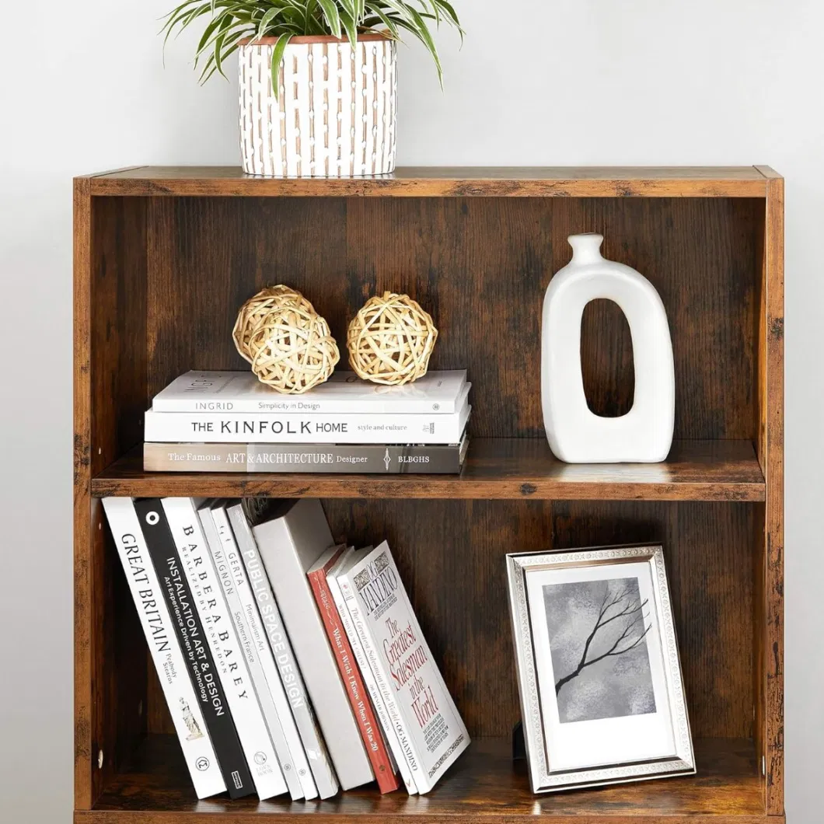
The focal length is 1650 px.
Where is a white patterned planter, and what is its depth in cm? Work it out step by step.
Position in the image: (319, 107)
Edges: (242, 120), (396, 94)
Span in the image = sqrt((396 - 242)**2 + (120 - 94)**2) = 156 px
True span ~ 13.8 cm
Distance = focal length * true span / span in the image = 1650 * 13.8 / 156 = 146.0 cm
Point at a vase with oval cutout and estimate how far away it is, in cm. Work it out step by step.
Position in the image: (568, 376)
Edges: (590, 235), (616, 462)
Span in the image = sqrt((616 - 590)**2 + (462 - 235)**2) = 228 px
True span ~ 20.9 cm
Distance = focal length * true span / span in the image = 1650 * 20.9 / 228 = 151.2 cm
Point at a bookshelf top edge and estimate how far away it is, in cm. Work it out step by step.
Position in the image: (456, 181)
Edges: (76, 181), (778, 176)
Span in the image = sqrt((778 - 76)**2 + (181 - 176)**2) = 702 px
True span ~ 60.2 cm
Distance = focal length * true span / span in the image = 1650 * 60.2 / 702 = 141.5 cm
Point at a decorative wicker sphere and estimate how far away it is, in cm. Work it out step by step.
Position in the image: (292, 347)
Edges: (287, 297), (298, 394)
Span in the image = sqrt((298 - 287)**2 + (394 - 297)**2) = 98 px
True span ~ 8.8 cm
Distance = focal length * true span / span in the image = 1650 * 8.8 / 98 = 148.2 cm
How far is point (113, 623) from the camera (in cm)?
153.9
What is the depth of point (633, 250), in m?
1.610
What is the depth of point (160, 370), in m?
1.654
